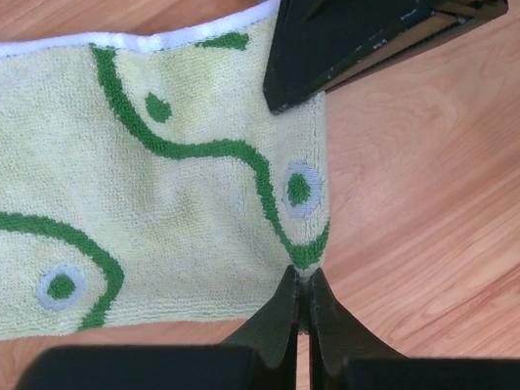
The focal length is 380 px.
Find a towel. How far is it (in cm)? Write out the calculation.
Position in the image: (151, 197)
Edge pixels: (139, 36), (165, 319)
Apparent size = √((165 - 139)² + (319 - 36)²) = 284 px
Physical size ≈ 12.5 cm
Distance = focal length × physical size / apparent size = 380 × 12.5 / 284 = 16.7 cm
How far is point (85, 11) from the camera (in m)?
0.159
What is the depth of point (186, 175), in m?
0.171
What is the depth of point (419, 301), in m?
0.214
